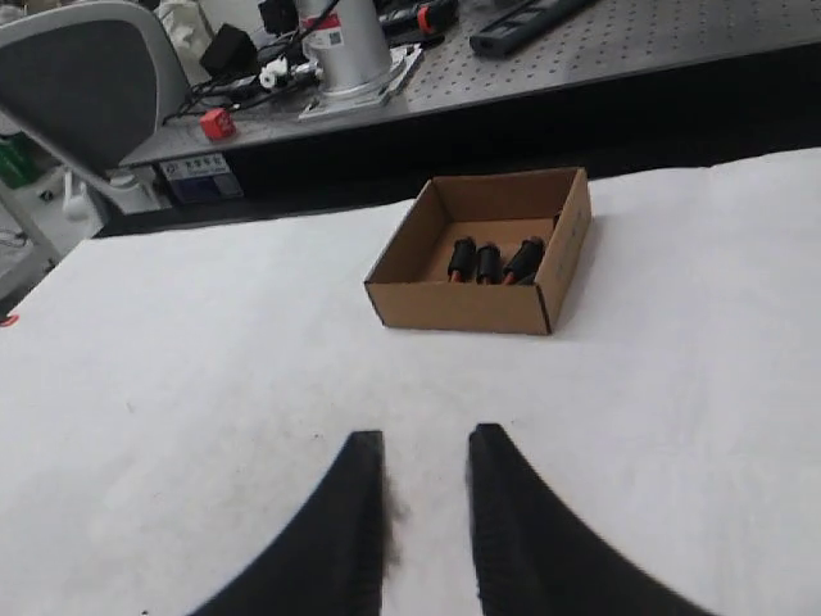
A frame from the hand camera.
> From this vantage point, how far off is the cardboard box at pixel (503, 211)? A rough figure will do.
63 centimeters
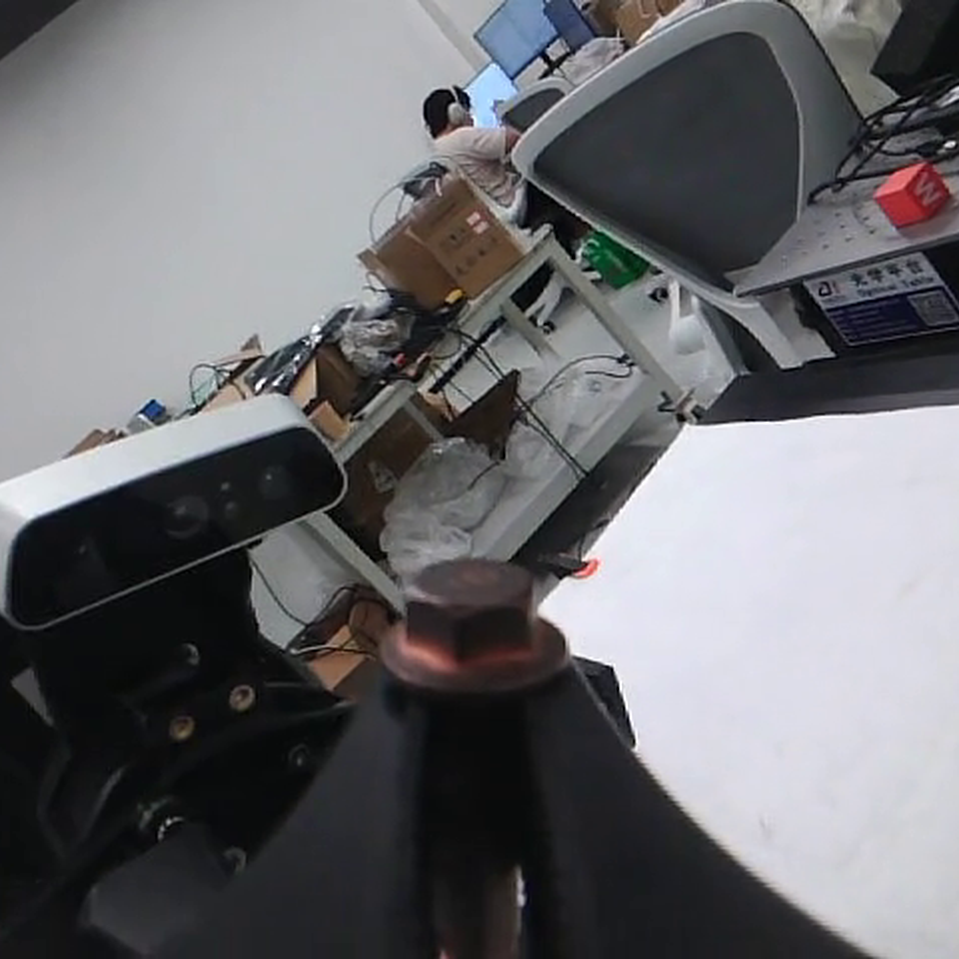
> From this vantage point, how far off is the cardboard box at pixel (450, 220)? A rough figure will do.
302 centimeters
